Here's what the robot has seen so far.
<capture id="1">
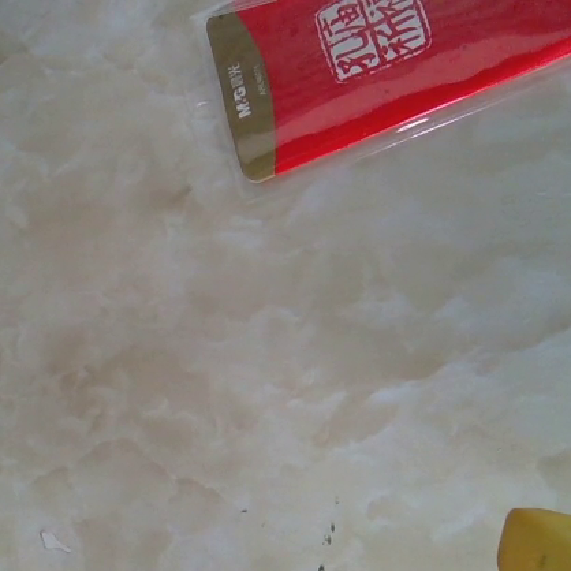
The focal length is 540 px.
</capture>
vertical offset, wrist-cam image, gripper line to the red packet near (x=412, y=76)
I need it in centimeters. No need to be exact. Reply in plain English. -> Moving 7 cm up aligns it.
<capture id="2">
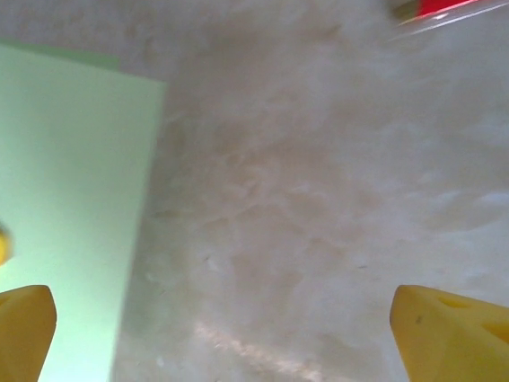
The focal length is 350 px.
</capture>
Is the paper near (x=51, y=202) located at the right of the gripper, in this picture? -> Nope.
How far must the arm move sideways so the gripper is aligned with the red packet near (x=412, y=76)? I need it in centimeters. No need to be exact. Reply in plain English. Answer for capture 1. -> Maybe 6 cm right.
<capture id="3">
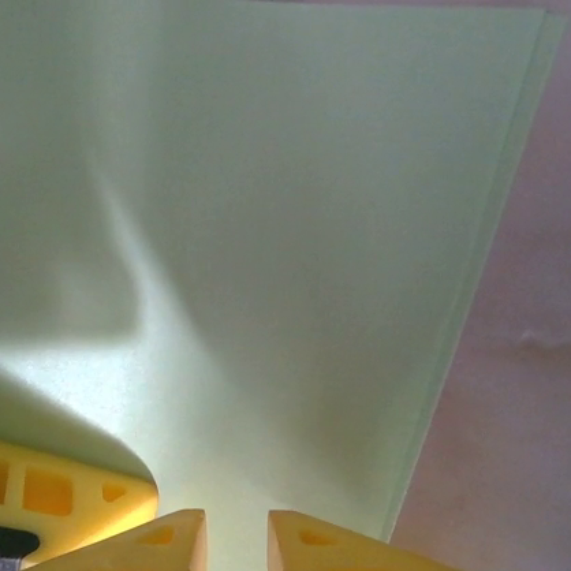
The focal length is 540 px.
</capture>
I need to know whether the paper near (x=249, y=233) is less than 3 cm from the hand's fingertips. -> Nope.
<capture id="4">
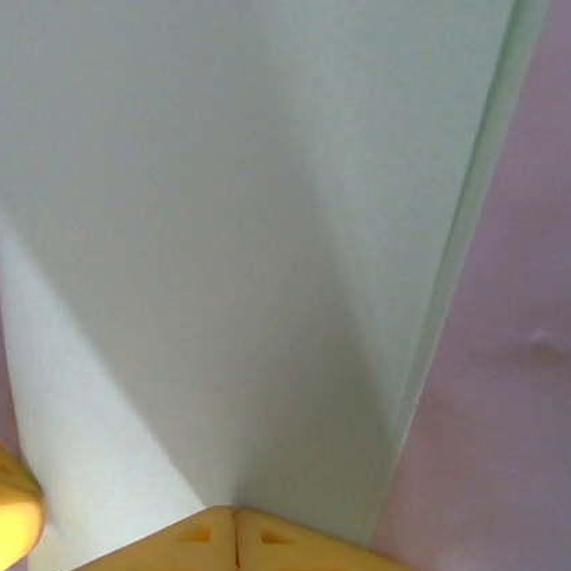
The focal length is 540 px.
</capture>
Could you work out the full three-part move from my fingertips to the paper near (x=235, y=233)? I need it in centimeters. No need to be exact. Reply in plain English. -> The move is 0 cm left, 5 cm up and 0 cm forward.
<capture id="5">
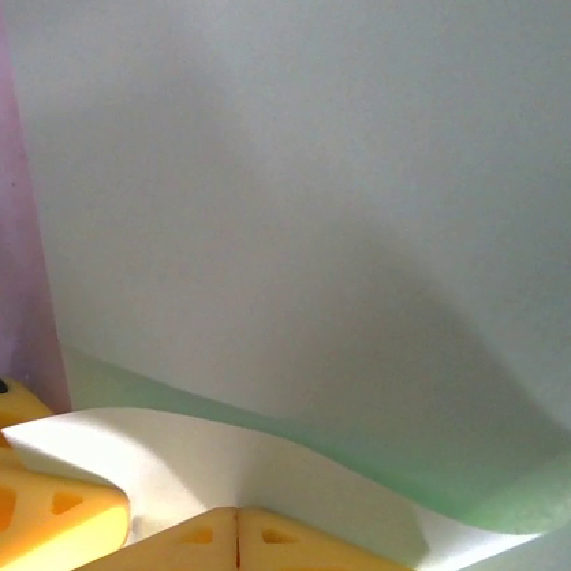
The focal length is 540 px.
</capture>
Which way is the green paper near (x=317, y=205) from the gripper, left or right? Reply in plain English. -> From what I can see, right.
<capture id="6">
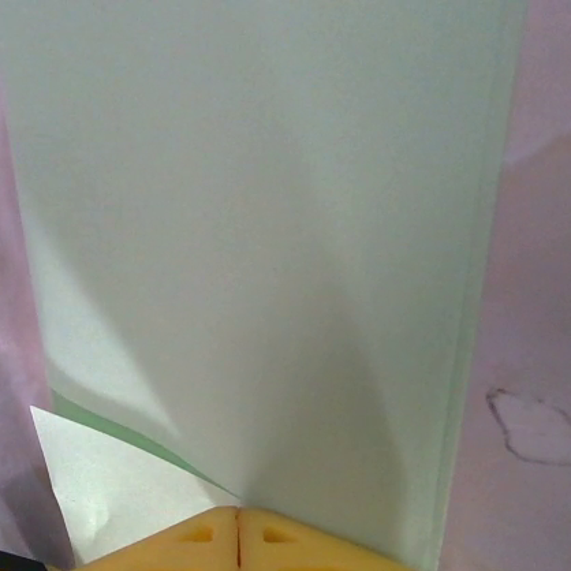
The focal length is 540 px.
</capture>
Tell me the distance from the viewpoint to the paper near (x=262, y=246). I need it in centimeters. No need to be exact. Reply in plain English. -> The depth is 8 cm.
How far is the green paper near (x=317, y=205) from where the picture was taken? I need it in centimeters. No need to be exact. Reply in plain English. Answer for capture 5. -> Around 7 cm.
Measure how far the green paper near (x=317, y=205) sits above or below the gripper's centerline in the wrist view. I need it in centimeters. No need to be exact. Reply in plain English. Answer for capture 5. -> Nudge it 6 cm up.
